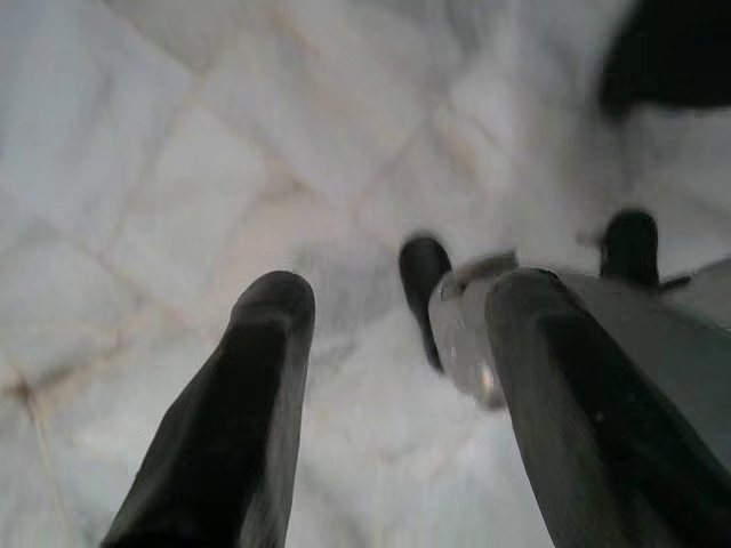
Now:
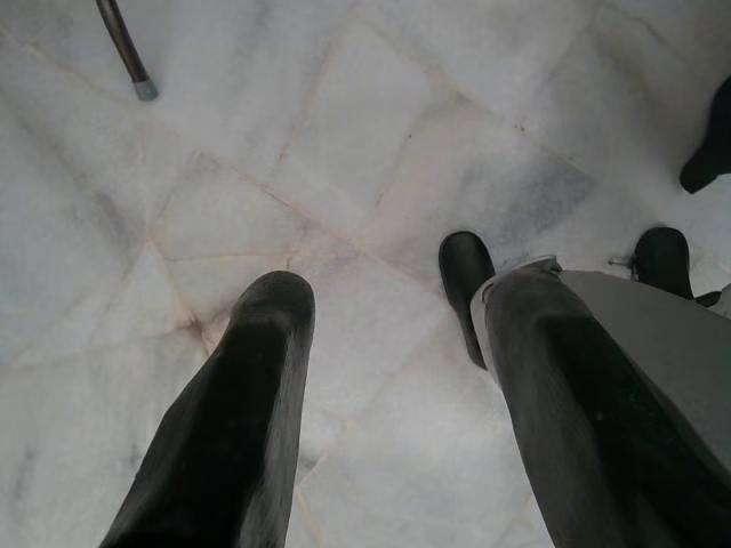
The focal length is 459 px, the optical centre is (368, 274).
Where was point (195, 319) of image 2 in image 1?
[23, 383]
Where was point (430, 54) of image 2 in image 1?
[268, 139]
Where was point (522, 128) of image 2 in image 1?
[356, 219]
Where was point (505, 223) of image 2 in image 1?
[335, 311]
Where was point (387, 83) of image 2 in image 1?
[225, 165]
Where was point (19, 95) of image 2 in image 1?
out of view
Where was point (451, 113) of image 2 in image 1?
[286, 199]
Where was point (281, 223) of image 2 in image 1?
[114, 294]
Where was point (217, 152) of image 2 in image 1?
[53, 219]
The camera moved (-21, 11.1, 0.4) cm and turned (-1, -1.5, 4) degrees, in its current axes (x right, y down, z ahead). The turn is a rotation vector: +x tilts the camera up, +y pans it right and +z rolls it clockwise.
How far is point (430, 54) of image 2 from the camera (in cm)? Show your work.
Match in image 1: (268, 139)
Lens distortion: small
With the camera's turn undone = (268, 139) rotated by (1, 1.5, -4) degrees = (271, 138)
Disparity in x = 271 - 430 = -159 px
Pixels from centre = 271 - 368 = -97 px
Depth = (focal length · move right - pixels from centre · move ahead) / disparity = (459 · (-21) - (-97) · 0.4) / (-159) = (-9639 - (-38.8)) / (-159) = -9600.2 / (-159) = 60.4 cm
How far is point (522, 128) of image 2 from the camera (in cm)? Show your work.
Match in image 1: (356, 219)
Lens distortion: small
With the camera's turn undone = (356, 219) rotated by (1, 1.5, -4) degrees = (364, 211)
Disparity in x = 364 - 522 = -158 px
Pixels from centre = 364 - 368 = -4 px
Depth = (focal length · move right - pixels from centre · move ahead) / disparity = (459 · (-21) - (-4) · 0.4) / (-158) = (-9639 - (-1.6)) / (-158) = -9637.4 / (-158) = 61.0 cm
